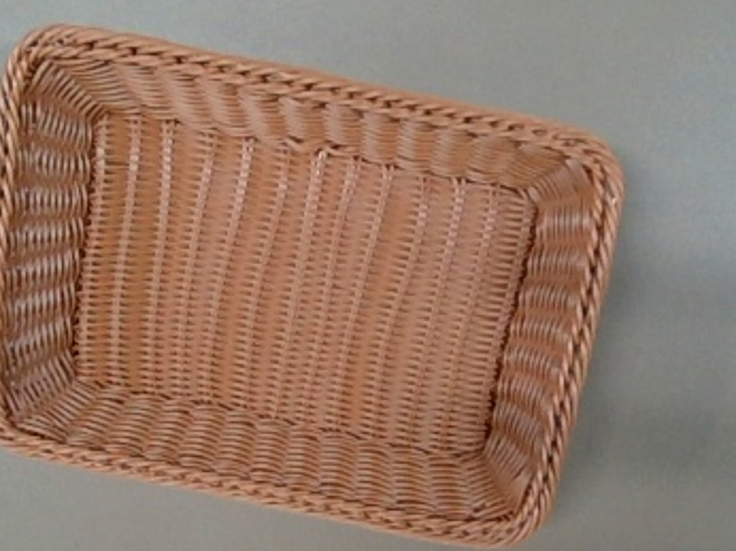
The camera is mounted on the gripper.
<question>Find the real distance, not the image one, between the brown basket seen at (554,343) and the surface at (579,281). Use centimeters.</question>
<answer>Around 4.1 centimetres</answer>
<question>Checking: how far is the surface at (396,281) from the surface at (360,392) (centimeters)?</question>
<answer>Around 7.5 centimetres</answer>
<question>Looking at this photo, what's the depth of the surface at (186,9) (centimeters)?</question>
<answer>Around 51.4 centimetres</answer>
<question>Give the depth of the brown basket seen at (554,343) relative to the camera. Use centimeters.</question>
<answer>Around 48.2 centimetres</answer>
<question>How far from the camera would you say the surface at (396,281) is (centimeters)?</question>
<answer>Around 52.1 centimetres</answer>
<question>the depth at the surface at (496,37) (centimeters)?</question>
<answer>Around 51.0 centimetres</answer>
